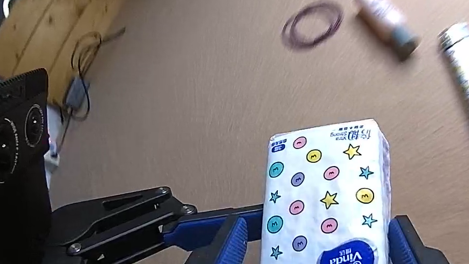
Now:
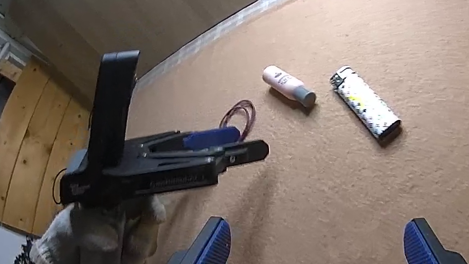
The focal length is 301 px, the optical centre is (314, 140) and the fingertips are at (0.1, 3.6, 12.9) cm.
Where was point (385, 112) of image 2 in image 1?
out of view
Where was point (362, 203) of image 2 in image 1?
[435, 198]
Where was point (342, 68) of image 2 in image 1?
[458, 26]
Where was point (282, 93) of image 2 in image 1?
[374, 26]
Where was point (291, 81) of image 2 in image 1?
[392, 14]
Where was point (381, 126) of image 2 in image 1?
out of view
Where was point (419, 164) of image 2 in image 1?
out of view
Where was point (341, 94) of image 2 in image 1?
[449, 59]
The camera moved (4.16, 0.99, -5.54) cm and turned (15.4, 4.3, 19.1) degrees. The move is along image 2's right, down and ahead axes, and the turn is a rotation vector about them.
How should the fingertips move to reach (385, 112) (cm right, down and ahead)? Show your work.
Match in image 1: out of view, so can't triangulate
Depth ≈ 23.2 cm
Right of the camera = (x - centre x) × depth / focal length = (385 - 314) × 23.2 / 301 = 5.5 cm
Down from the camera = (y - centre y) × depth / focal length = (112 - 140) × 23.2 / 301 = -2.2 cm
Offset = (right, down, depth) - fingertips = (5.5, -2.2, 23.2) - (0.1, 3.6, 12.9) = (5.4, -5.8, 10.3) cm
Would the fingertips close on that exact spot? no
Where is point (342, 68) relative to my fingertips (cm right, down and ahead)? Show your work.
Match in image 1: (458, 26)
Lens distortion: too large to triangulate
Depth ≈ 27.3 cm
Right of the camera ≈ 2.6 cm
Down from the camera ≈ -6.7 cm
Offset = (right, down, depth) - fingertips = (2.6, -6.7, 27.3) - (0.1, 3.6, 12.9) = (2.5, -10.3, 14.4) cm
Would the fingertips close on that exact spot? no
